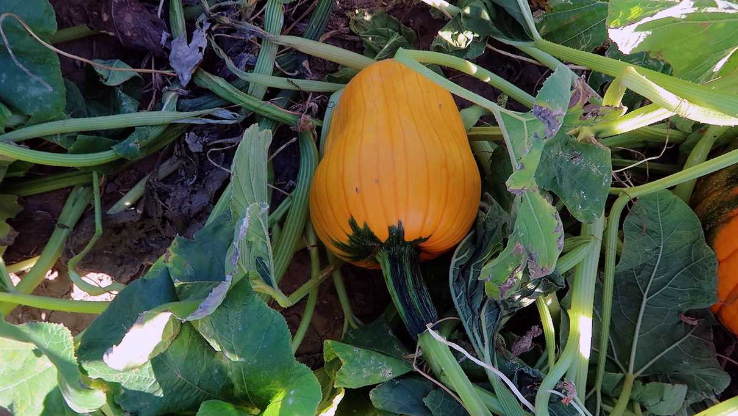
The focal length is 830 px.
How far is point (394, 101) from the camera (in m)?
0.973
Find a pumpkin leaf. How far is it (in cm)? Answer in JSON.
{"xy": [665, 297], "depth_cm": 105.4}
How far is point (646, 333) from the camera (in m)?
1.056
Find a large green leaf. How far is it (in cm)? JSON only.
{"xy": [521, 183], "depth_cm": 77.1}
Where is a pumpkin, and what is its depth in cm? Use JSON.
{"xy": [396, 181], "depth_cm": 92.8}
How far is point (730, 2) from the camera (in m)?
0.768
